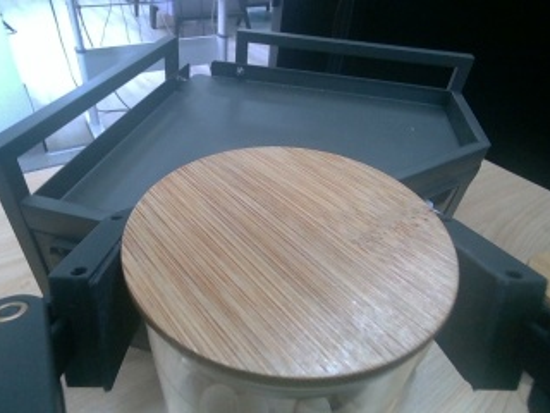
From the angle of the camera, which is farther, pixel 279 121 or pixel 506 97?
pixel 506 97

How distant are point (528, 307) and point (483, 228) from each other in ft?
1.226

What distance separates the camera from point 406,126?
0.338 m

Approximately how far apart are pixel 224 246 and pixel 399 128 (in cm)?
30.1

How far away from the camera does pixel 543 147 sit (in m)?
0.942

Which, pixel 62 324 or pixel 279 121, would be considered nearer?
pixel 62 324

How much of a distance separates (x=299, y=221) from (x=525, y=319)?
45 millimetres

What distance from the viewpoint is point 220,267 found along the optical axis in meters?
0.066

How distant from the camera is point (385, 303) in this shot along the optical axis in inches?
2.46

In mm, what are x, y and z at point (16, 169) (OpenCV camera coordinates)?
(-128, -18, 174)

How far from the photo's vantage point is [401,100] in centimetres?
38.3

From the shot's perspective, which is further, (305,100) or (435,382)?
(305,100)

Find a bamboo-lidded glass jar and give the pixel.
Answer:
(289, 262)

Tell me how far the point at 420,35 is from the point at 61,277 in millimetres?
1313

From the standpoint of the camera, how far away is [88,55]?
178.2 centimetres

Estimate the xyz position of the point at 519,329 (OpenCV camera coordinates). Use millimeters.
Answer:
(45, 23, 73)

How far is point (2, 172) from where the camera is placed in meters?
0.166

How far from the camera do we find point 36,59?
262.9 centimetres
